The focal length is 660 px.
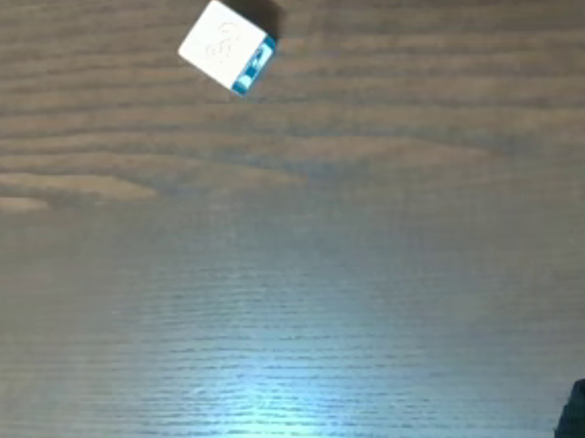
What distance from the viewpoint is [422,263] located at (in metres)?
0.315

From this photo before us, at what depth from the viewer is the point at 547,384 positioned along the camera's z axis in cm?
31.1

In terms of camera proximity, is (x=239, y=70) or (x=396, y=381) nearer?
(x=239, y=70)

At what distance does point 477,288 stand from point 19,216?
0.234 meters

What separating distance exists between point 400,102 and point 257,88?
0.069 metres

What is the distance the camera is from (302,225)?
0.322 metres

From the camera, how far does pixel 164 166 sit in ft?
1.083

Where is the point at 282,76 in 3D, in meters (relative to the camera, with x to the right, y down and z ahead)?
(-0.005, -0.070, 0.319)

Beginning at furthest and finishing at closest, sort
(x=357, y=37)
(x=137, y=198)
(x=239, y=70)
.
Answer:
(x=137, y=198), (x=357, y=37), (x=239, y=70)

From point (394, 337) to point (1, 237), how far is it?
0.210 metres

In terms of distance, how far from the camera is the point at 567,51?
0.987ft

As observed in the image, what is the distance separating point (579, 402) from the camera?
0.309ft

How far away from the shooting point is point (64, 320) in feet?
1.125

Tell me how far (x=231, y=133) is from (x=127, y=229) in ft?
0.239

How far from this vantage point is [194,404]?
33.5 cm

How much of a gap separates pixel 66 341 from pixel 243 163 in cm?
13.3

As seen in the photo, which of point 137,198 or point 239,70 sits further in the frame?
point 137,198

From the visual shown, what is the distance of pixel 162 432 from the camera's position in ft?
1.111

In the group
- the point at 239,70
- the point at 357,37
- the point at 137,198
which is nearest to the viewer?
the point at 239,70

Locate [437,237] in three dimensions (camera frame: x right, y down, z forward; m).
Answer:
(0.066, 0.008, 0.314)

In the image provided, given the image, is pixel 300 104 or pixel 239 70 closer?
pixel 239 70

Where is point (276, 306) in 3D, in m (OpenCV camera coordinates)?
(-0.009, 0.042, 0.326)

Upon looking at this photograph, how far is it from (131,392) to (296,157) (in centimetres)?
14.7
